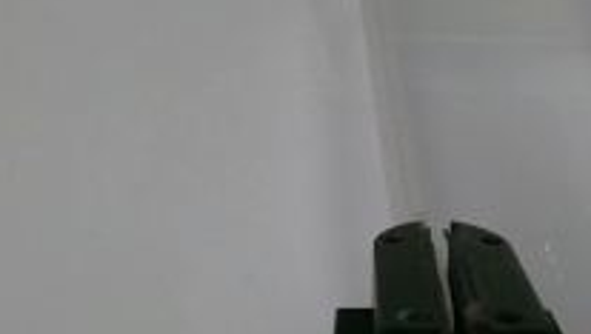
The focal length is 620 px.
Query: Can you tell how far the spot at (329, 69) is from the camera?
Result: Around 19.0 centimetres.
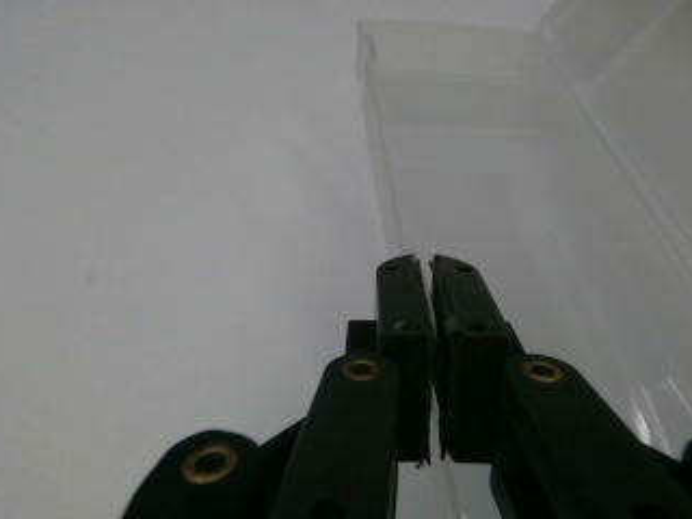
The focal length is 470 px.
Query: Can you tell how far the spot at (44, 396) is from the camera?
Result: Around 15.1 centimetres.
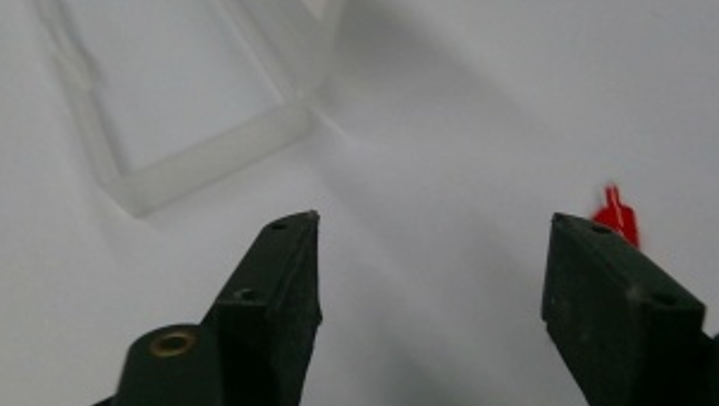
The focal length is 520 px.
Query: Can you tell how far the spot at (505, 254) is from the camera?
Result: Around 15.8 centimetres.
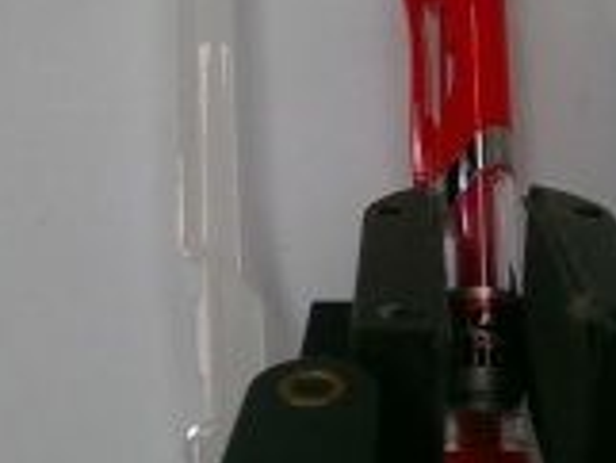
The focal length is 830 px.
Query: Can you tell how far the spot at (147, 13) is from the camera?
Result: Around 14.4 centimetres.
